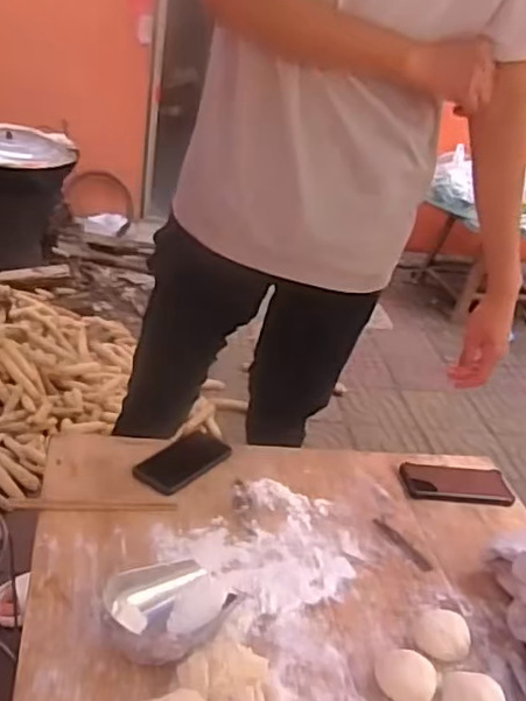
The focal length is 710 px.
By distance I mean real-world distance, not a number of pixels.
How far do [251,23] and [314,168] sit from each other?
0.734 ft

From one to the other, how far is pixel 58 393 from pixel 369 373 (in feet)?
3.921

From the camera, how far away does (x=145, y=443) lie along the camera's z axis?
3.596 ft

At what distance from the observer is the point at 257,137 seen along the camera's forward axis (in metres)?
1.103

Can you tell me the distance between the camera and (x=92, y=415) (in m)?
2.122

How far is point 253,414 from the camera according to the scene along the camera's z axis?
4.620ft

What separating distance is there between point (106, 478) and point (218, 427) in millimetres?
1212

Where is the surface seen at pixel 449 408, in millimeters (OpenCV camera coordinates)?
(675, 224, 2678)

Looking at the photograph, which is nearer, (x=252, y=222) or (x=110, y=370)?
(x=252, y=222)

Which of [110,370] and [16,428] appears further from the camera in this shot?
[110,370]

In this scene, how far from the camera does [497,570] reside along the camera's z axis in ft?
3.247

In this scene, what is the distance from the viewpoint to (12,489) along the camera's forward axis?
5.897 ft

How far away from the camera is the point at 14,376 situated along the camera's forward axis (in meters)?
2.064

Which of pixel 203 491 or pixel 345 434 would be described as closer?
pixel 203 491

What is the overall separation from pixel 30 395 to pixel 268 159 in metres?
1.230

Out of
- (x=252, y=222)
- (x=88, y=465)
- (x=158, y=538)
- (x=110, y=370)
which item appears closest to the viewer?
(x=158, y=538)

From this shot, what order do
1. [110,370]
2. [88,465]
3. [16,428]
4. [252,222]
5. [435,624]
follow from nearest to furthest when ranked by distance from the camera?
[435,624] → [88,465] → [252,222] → [16,428] → [110,370]

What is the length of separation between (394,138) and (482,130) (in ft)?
0.422

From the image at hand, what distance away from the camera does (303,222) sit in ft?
3.684

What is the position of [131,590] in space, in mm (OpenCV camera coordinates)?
(-153, 280, 787)

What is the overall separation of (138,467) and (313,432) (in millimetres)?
1386

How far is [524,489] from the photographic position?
220.4cm

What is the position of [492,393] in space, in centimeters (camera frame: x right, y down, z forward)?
(84.6, 17.3, 275.3)
